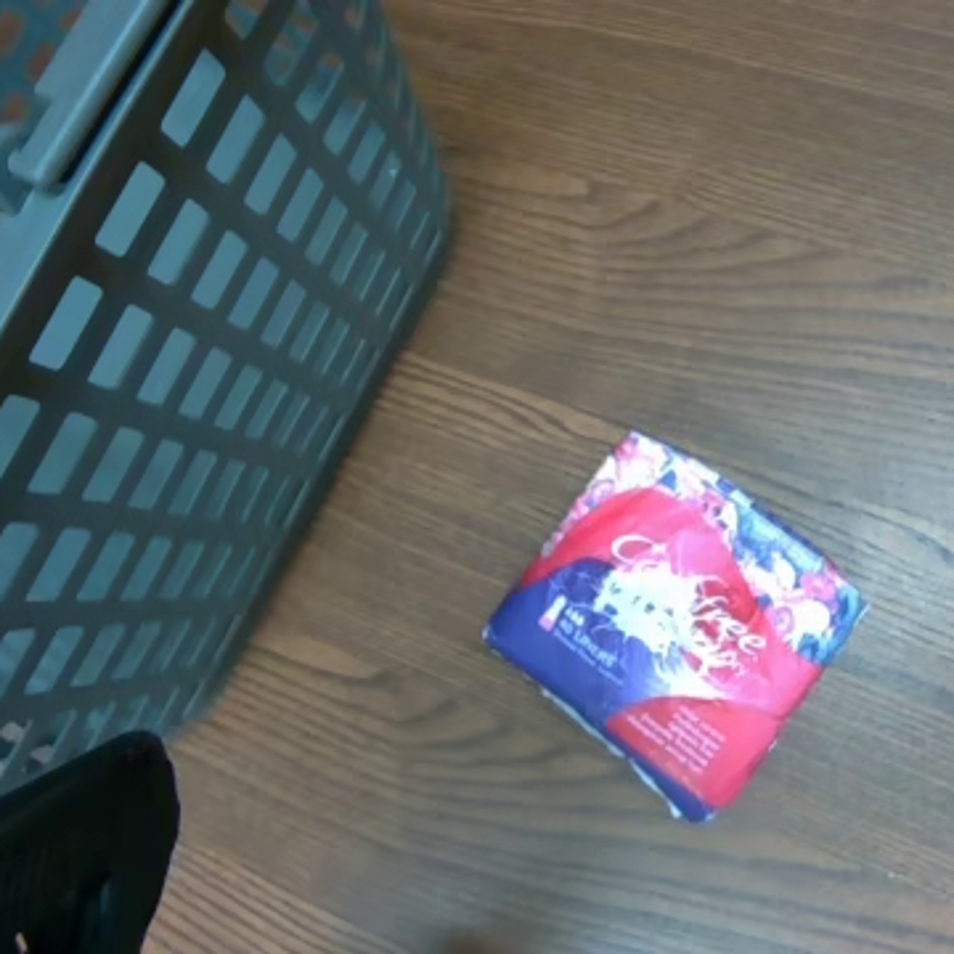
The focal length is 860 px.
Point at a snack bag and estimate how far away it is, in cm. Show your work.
Location: (674, 621)
Endpoints: (552, 536), (790, 714)
Apparent span = √((790 − 552)² + (714 − 536)²) = 297 px
True span ≈ 13.0 cm
Distance from the camera = focal length × true span / apparent span = 860 × 13.0 / 297 = 37.6 cm
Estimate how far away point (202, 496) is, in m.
0.336
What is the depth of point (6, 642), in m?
0.270
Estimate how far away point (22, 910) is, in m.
0.067
